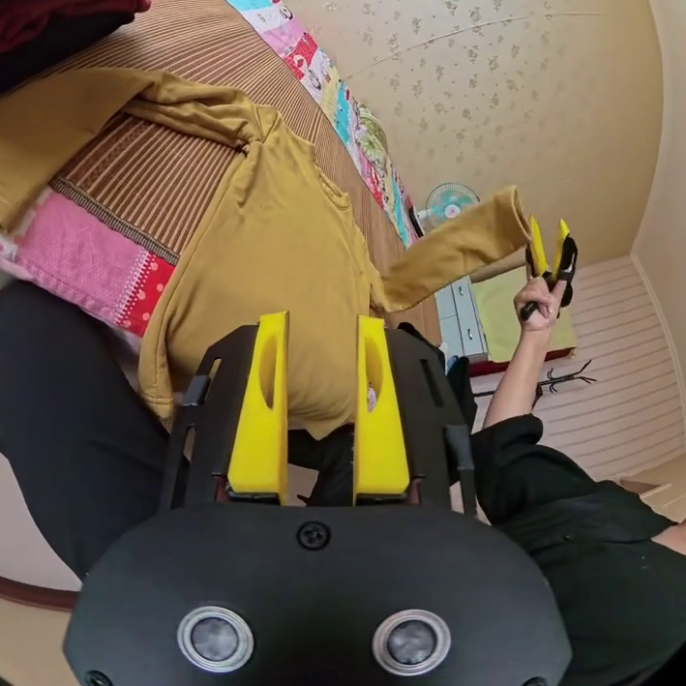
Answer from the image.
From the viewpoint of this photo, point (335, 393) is 52.0 cm away.
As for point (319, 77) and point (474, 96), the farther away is point (474, 96).
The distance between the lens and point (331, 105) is 86.4 cm.
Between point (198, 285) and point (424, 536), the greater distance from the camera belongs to point (198, 285).
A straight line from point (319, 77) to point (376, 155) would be 50.5 cm long.
